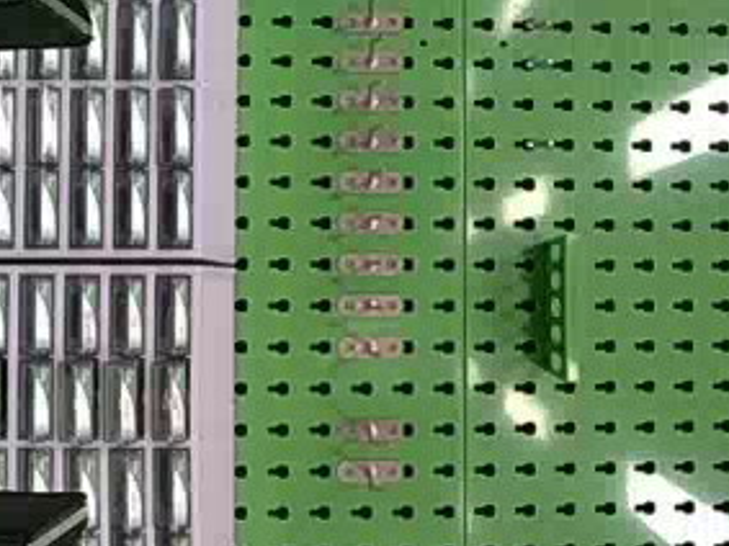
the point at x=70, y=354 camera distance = 51.0 centimeters
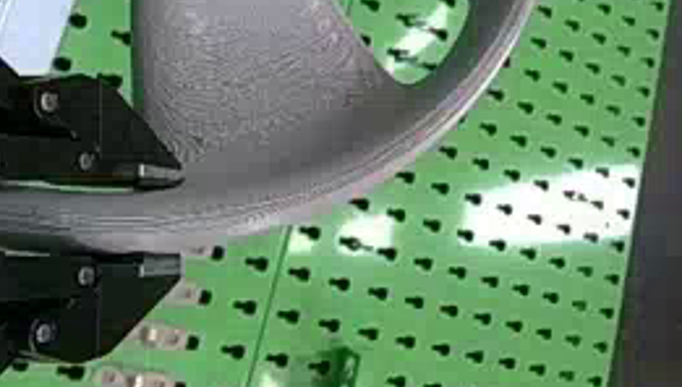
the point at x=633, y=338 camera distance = 84.9 centimeters
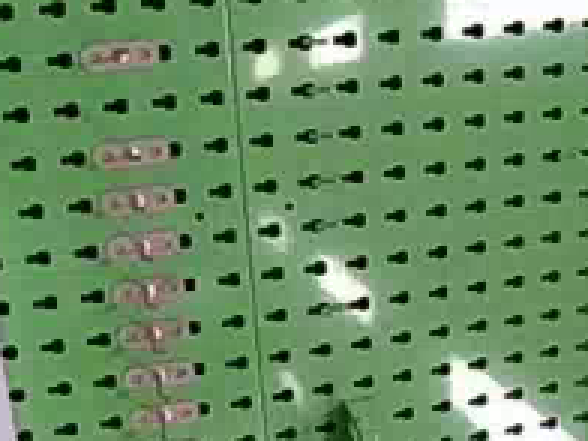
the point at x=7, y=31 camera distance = 61.6 centimeters
